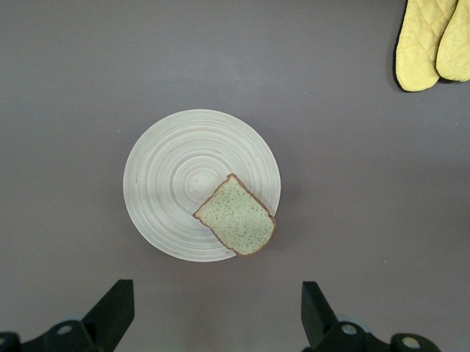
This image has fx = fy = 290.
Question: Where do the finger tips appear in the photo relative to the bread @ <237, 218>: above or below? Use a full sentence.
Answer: In the photo, the finger tips are below the bread @ <237, 218>.

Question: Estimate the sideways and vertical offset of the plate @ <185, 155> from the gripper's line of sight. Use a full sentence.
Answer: Lining the jaws up with the plate requires a translation of 9.2 cm to the left and 7.3 cm up.

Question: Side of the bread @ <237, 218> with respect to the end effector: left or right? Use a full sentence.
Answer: Relative to my fingers, the bread @ <237, 218> is on my right.

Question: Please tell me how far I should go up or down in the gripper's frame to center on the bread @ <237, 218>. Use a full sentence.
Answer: For the arm to point straight at the bread @ <237, 218>, its up/down shift in the end effector's frame is 4.7 cm down.

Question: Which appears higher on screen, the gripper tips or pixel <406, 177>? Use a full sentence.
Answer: Pixel <406, 177> is higher in the 2D image.

